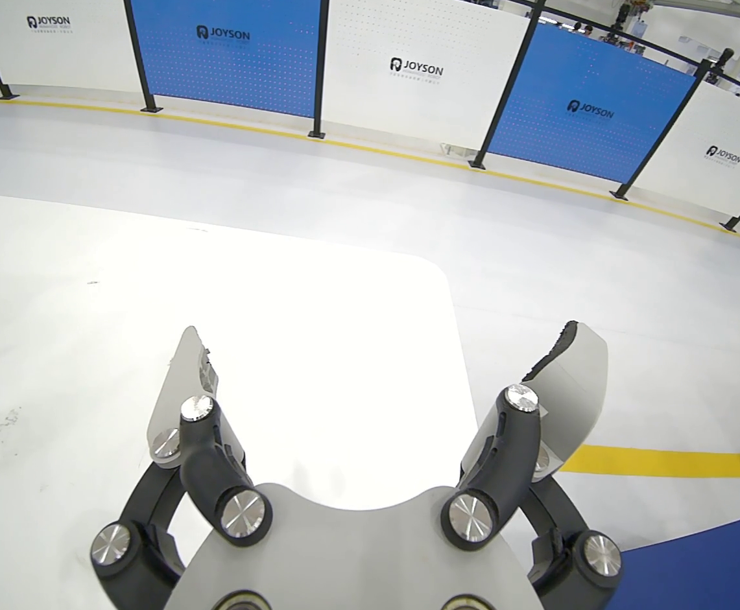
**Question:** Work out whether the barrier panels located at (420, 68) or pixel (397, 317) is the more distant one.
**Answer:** the barrier panels located at (420, 68)

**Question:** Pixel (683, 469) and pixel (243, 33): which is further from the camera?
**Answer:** Pixel (243, 33), I'd say.

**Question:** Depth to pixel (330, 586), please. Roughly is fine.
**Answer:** Maybe 5 centimetres.

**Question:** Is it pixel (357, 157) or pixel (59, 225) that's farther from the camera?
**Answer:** Pixel (357, 157) is deeper.

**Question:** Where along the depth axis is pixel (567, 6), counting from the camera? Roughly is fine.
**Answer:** It's about 308 centimetres away.

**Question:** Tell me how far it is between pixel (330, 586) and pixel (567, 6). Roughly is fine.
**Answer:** About 513 centimetres.

